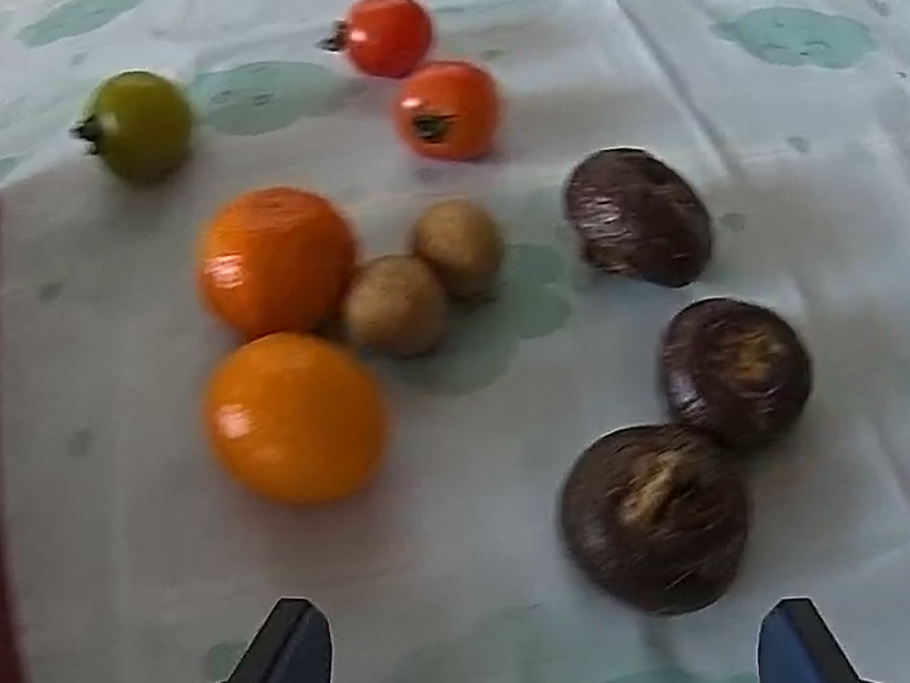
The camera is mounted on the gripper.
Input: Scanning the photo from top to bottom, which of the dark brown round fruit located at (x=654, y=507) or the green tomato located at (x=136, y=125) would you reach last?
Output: The dark brown round fruit
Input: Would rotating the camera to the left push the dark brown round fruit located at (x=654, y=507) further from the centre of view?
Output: Yes
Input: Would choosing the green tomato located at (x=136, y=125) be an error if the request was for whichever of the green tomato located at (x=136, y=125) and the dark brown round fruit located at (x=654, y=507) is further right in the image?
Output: Yes
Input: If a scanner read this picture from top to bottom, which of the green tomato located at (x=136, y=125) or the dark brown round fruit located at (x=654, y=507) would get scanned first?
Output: The green tomato
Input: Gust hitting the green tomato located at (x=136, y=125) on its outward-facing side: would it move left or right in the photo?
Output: Right
